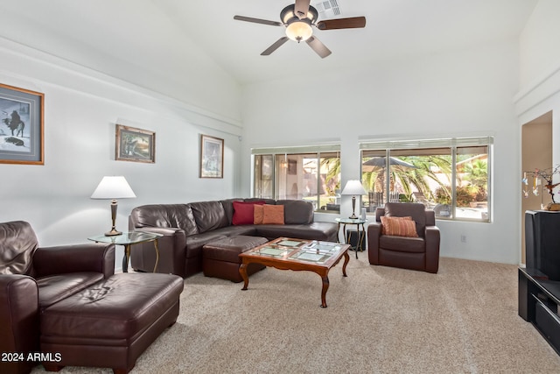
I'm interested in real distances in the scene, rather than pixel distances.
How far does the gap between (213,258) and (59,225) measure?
1789mm

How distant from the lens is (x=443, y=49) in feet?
15.0

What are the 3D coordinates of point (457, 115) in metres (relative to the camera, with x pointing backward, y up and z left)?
(-4.60, 1.19, -2.94)

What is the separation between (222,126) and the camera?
583cm

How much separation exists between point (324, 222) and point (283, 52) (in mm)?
3197

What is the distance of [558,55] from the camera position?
9.99 ft

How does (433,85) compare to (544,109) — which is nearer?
(544,109)

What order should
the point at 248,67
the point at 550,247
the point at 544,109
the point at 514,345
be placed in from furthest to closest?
the point at 248,67, the point at 544,109, the point at 550,247, the point at 514,345

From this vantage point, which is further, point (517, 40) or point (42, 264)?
point (517, 40)

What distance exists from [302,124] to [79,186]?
13.1ft

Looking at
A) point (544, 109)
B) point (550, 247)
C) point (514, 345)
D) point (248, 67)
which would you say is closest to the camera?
point (514, 345)

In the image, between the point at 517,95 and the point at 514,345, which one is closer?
the point at 514,345

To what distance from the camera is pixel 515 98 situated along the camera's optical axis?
13.5 ft

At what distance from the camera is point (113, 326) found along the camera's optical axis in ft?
5.48

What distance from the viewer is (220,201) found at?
518 centimetres

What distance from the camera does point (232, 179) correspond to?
6191 millimetres

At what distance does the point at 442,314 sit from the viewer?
2.57 meters

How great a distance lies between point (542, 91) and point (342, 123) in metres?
2.84

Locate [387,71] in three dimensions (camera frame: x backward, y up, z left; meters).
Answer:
(-5.06, 2.11, -1.96)

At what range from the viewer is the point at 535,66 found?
3686mm

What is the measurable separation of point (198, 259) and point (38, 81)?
2.66m

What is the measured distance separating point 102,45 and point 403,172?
5.08 m

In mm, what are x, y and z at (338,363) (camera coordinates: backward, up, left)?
(-1883, -1193, -395)
